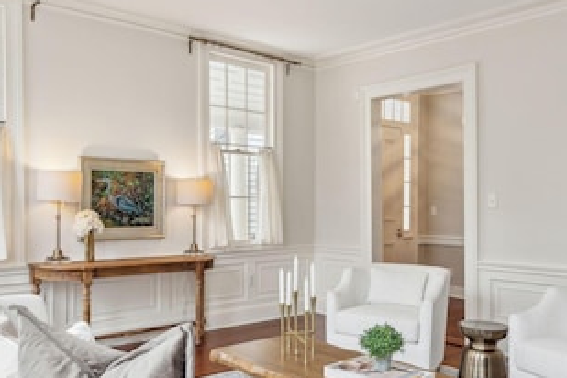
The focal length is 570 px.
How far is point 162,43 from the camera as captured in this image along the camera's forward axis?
497 cm

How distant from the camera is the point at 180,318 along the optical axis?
4982 mm

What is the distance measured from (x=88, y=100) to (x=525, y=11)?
11.1 feet

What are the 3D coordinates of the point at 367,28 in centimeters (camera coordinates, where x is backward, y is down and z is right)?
(-504, -137, 73)

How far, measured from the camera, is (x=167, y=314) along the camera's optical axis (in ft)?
16.0

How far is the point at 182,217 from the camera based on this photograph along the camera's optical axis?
506cm

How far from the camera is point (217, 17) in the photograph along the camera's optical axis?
4.82 m

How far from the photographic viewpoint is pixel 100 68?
459 cm

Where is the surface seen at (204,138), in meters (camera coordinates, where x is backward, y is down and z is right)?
(-5.21, -0.44, -0.71)

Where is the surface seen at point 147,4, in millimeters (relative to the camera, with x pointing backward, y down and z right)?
(-4536, -1414, -1050)

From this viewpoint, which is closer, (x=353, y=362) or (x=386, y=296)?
(x=353, y=362)

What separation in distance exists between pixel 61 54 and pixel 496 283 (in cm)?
378

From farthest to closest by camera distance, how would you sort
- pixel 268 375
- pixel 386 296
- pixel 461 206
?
pixel 461 206
pixel 386 296
pixel 268 375

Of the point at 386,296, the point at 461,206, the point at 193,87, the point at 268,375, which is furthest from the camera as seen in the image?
the point at 461,206

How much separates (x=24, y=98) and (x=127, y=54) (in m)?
0.93

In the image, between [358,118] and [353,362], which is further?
[358,118]

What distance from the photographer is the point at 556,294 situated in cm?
324

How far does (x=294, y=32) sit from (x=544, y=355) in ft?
11.3

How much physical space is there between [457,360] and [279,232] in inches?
84.0

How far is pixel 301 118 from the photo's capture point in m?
6.02

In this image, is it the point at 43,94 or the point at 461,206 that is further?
the point at 461,206

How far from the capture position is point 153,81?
4897 millimetres

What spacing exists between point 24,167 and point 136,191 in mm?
877
